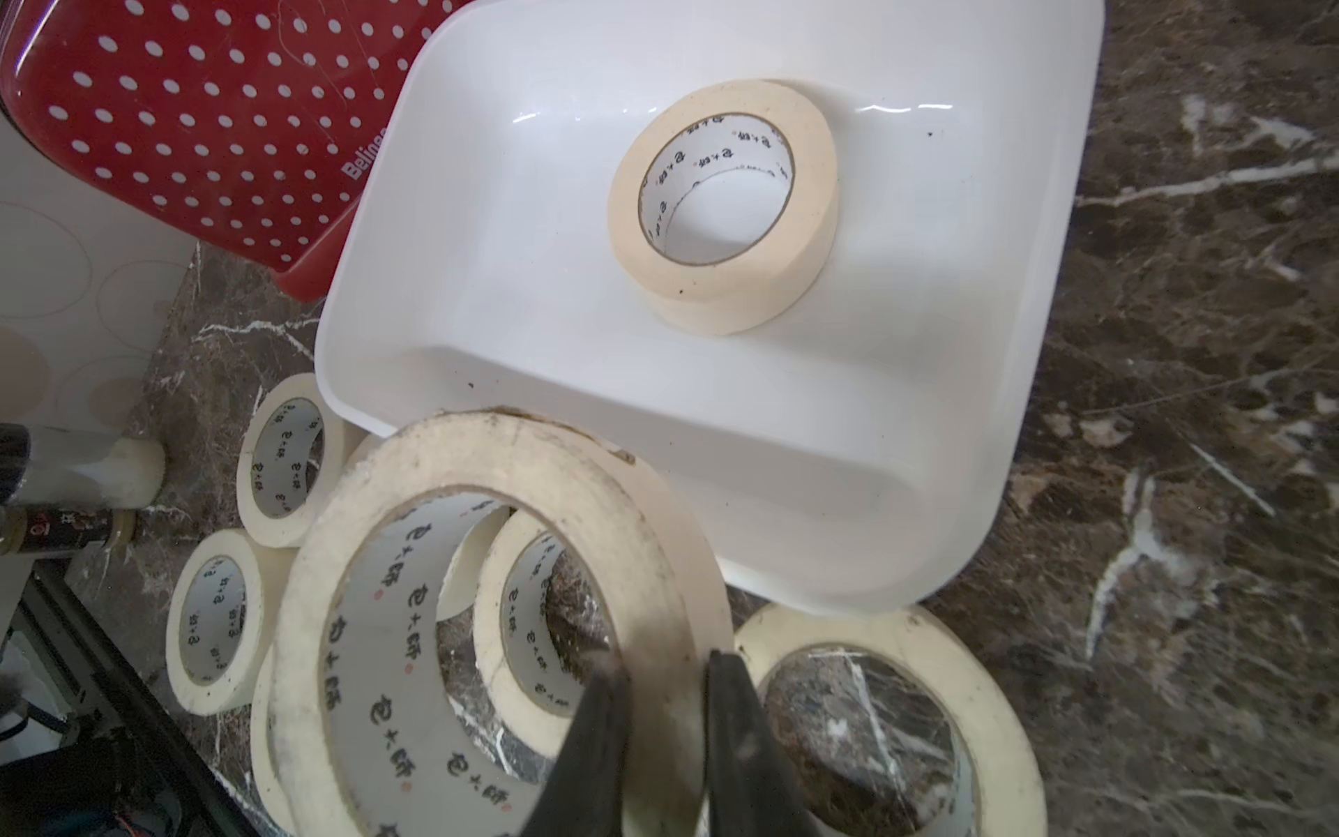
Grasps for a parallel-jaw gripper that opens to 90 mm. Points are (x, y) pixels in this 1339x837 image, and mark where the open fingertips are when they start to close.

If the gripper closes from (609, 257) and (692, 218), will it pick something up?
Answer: Yes

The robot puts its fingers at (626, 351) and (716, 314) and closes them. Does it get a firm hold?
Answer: No

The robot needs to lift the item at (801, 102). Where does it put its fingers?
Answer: [[769, 201], [850, 154]]

